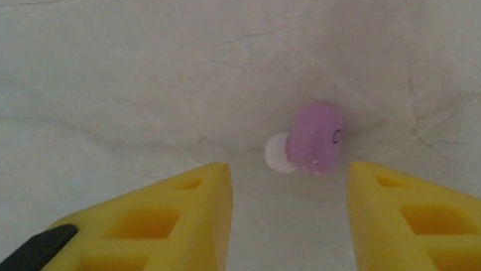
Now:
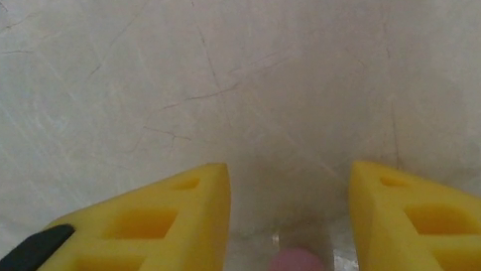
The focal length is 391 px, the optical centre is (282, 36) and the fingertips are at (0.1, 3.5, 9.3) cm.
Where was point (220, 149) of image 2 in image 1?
[269, 77]
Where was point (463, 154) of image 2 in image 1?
[462, 83]
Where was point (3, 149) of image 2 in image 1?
[90, 75]
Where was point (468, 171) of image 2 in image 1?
[466, 96]
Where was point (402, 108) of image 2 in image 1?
[413, 46]
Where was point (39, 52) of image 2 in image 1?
out of view
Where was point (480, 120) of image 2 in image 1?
[475, 56]
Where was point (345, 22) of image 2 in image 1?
out of view
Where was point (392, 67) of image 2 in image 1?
[405, 14]
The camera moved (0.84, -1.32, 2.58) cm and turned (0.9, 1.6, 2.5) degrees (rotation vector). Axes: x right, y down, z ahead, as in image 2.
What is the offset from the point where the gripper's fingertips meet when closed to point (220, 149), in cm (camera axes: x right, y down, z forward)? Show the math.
Match in image 1: (269, 77)
Lens distortion: small
Corrected for the turn = (269, 77) rotated by (-0.9, -1.6, -2.5) degrees = (260, 84)
Shift in y = 84 - 149 = -65 px
Pixels from centre = 84 - 36 = 48 px
Depth = (focal length × move down - pixels from centre × move ahead) / shift = (391 × (-1.32) - 48 × 2.58) / (-65) = (-516.12 - 123.84) / (-65) = -639.96 / (-65) = 9.8 cm
Right of the camera = (x - centre x) × depth / focal length = (220 - 282) × 9.8 / 391 = -1.6 cm
Down from the camera = (y - centre y) × depth / focal length = (149 - 36) × 9.8 / 391 = 2.8 cm
From the fingertips = (right, down, depth) - fingertips = (-1.6, 2.8, 9.8) - (0.1, 3.5, 9.3) = (-1.7, -0.7, 0.5) cm
Between the fingers? maybe
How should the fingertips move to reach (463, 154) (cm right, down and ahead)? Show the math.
Match in image 1: (462, 83)
Lens distortion: small
Corrected for the turn = (462, 83) rotated by (-0.9, -1.6, -2.5) degrees = (451, 81)
Shift in y = 81 - 154 = -73 px
Pixels from centre = 81 - 36 = 45 px
Depth = (focal length × move down - pixels from centre × move ahead) / shift = (391 × (-1.32) - 45 × 2.58) / (-73) = (-516.12 - 116.1) / (-73) = -632.22 / (-73) = 8.7 cm
Right of the camera = (x - centre x) × depth / focal length = (463 - 282) × 8.7 / 391 = 4.0 cm
Down from the camera = (y - centre y) × depth / focal length = (154 - 36) × 8.7 / 391 = 2.6 cm
From the fingertips = (right, down, depth) - fingertips = (4.0, 2.6, 8.7) - (0.1, 3.5, 9.3) = (3.9, -0.9, -0.6) cm
Between the fingers? maybe
